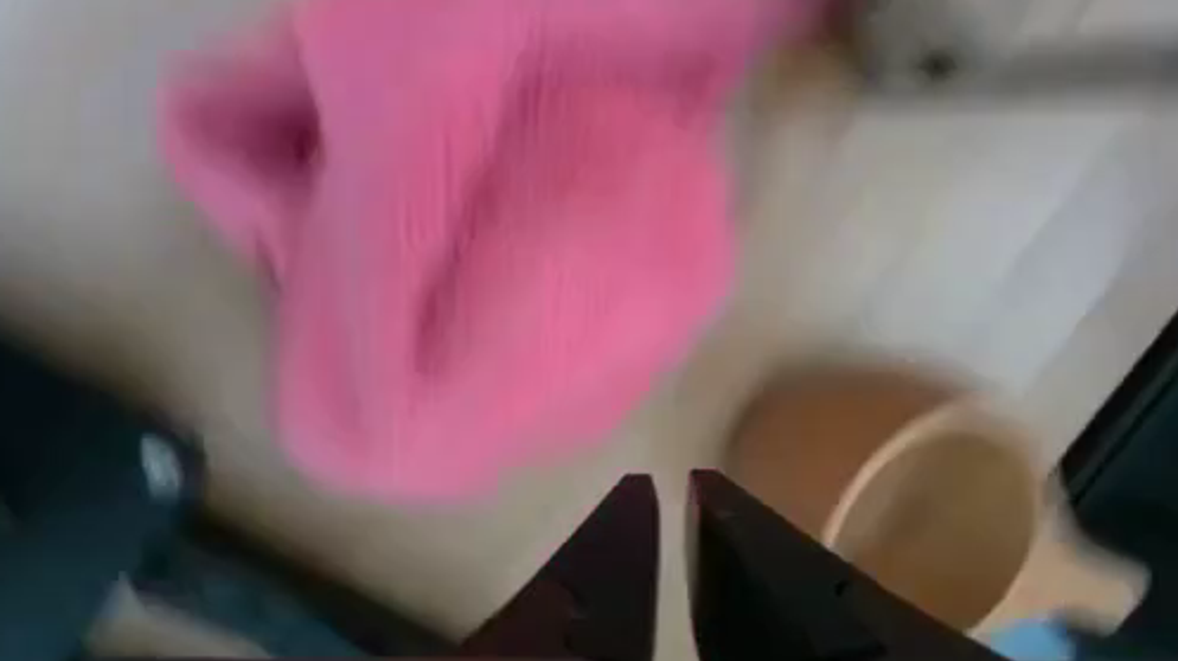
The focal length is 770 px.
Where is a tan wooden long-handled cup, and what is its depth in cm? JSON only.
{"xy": [840, 467], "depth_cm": 23.3}
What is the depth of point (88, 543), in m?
0.197
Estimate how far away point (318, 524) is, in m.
0.236
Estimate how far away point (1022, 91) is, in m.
0.274
